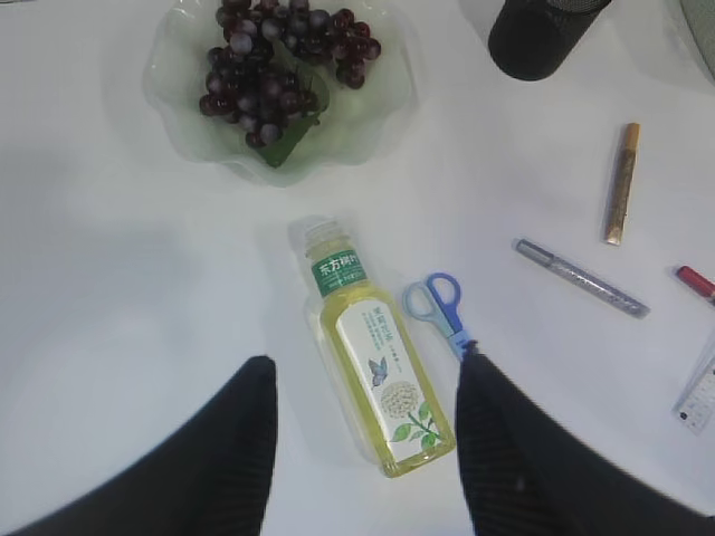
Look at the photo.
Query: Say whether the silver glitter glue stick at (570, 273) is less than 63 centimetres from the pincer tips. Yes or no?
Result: yes
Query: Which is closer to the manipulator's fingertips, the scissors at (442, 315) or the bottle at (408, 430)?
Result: the bottle
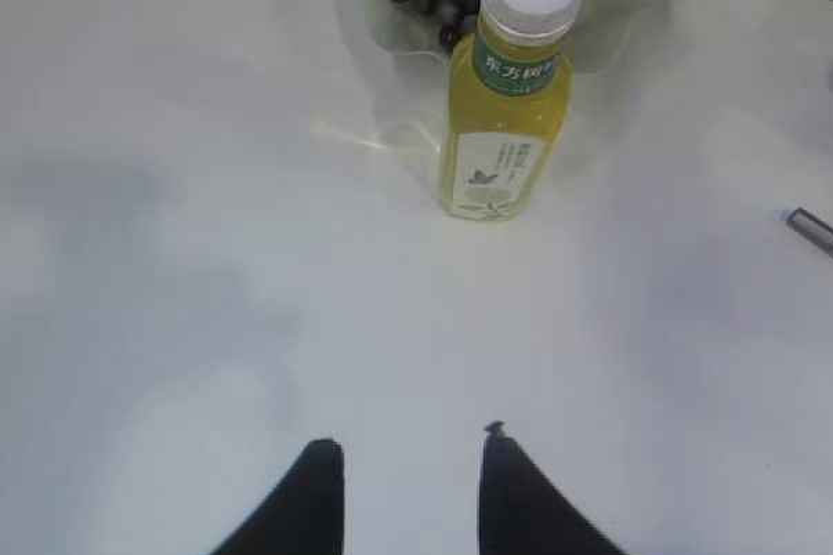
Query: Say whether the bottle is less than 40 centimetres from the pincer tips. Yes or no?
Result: yes
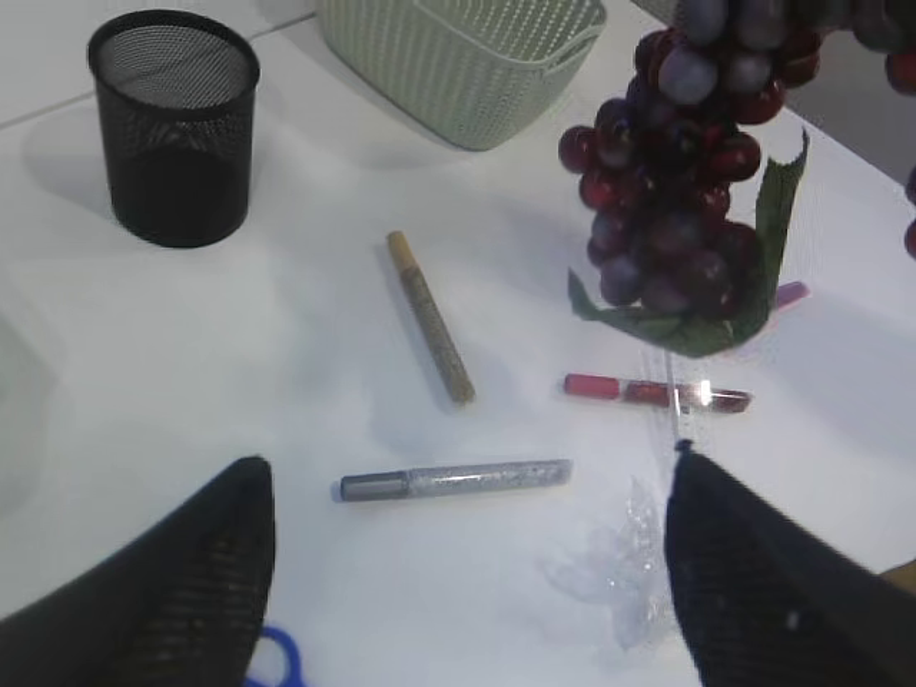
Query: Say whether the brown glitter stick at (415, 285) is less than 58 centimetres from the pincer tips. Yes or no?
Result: yes
